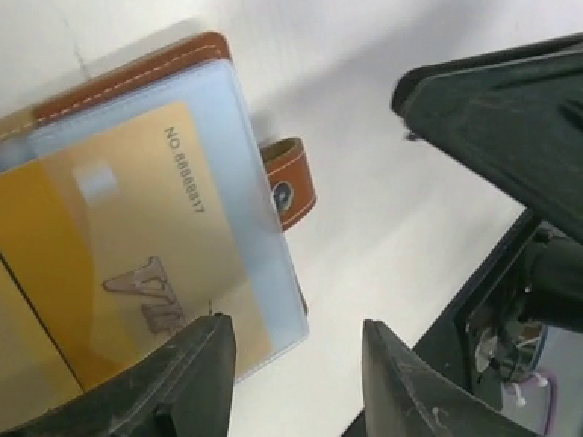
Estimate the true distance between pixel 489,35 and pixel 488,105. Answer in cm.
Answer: 19.3 cm
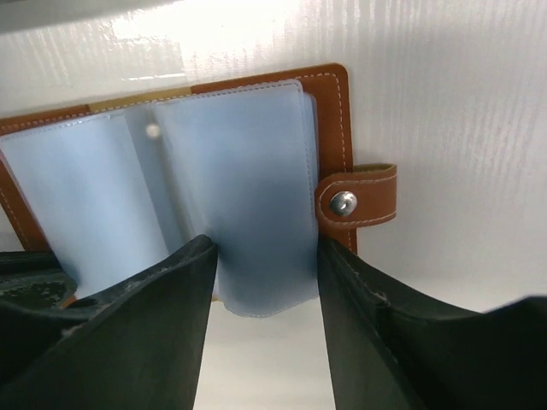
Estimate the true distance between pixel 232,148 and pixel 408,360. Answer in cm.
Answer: 8.4 cm
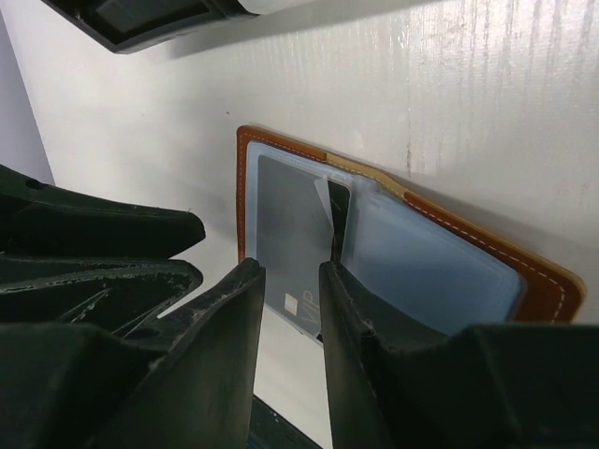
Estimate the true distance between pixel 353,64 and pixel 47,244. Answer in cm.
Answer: 16.7 cm
